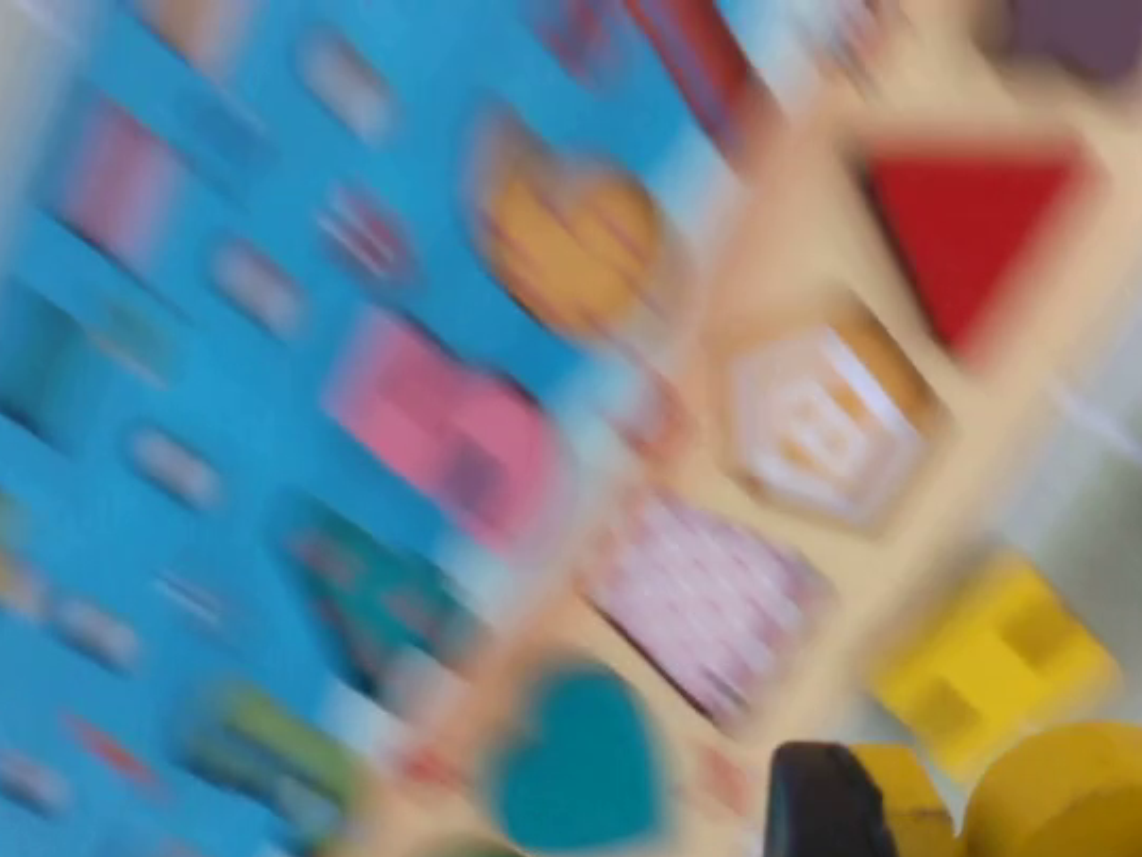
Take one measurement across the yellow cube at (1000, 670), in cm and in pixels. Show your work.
Actual size ≈ 3.3 cm
Endpoints: (922, 742), (1068, 609)
Size in the image = √((1068 − 922)² + (742 − 609)²) = 197 px
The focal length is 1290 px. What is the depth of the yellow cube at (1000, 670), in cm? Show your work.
Depth = focal length × actual size / size in the image = 1290 × 3.3 / 197 = 21.6 cm
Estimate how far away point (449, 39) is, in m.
0.219
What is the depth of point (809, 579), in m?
0.239
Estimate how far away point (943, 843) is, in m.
0.118
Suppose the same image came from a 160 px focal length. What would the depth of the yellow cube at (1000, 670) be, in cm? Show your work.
Depth = focal length × actual size / size in the image = 160 × 3.3 / 197 = 2.7 cm
